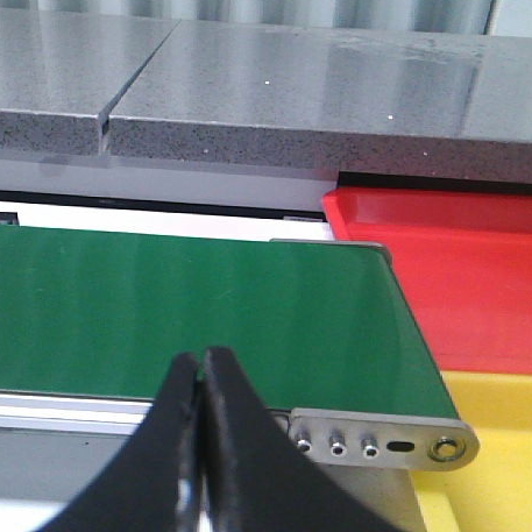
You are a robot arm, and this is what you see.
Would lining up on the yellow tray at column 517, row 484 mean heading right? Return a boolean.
True
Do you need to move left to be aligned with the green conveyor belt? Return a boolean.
True
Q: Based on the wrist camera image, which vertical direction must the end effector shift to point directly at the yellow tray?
down
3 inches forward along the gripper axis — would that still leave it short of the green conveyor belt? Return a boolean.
True
